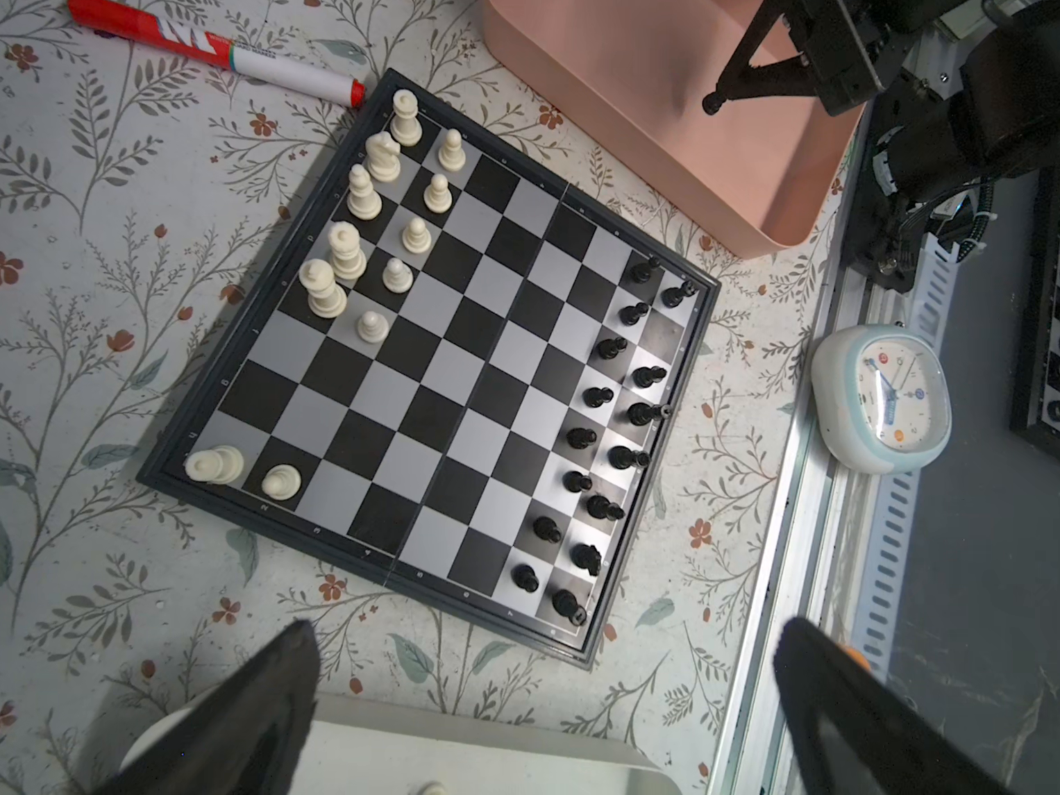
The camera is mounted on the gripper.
<question>Work out how far the clock is from the camera's viewpoint.</question>
<answer>0.346 meters</answer>
<question>Compare the depth of the board at x=418, y=425 and the pink tray; which is closer to the camera?</question>
<answer>the board</answer>
<question>distance the board at x=418, y=425 and the pink tray at x=618, y=35</question>
<answer>0.306 meters</answer>
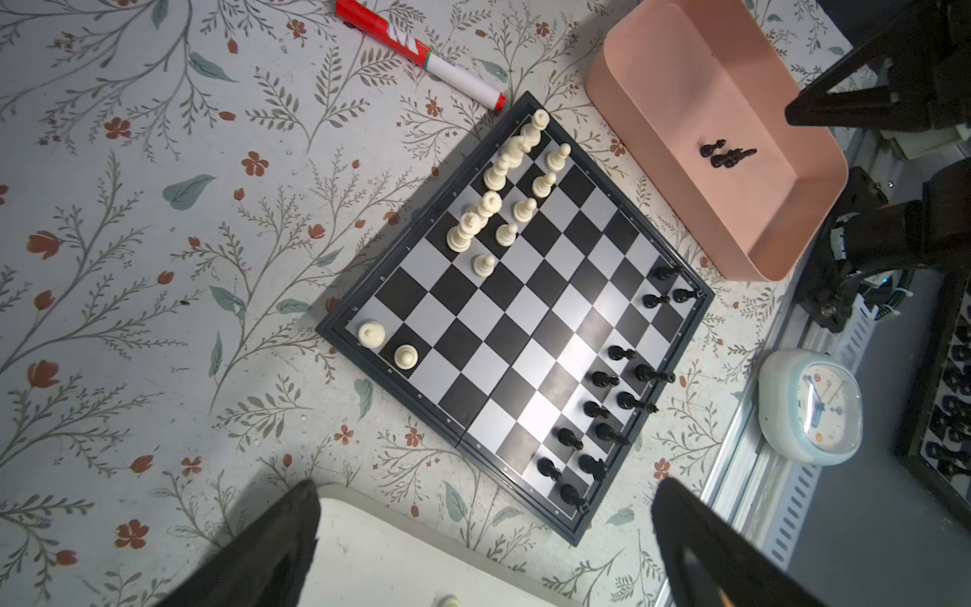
<question>Work out how far the black chessman at x=605, y=433 is from the camera's viewpoint.</question>
<answer>0.276 meters</answer>
<question>Compare the depth of the board at x=510, y=336 and the pink tray; which is closer to the camera?</question>
<answer>the board</answer>
<question>distance the pink tray at x=689, y=81 and the marker at x=396, y=39</question>
<answer>0.307 meters</answer>
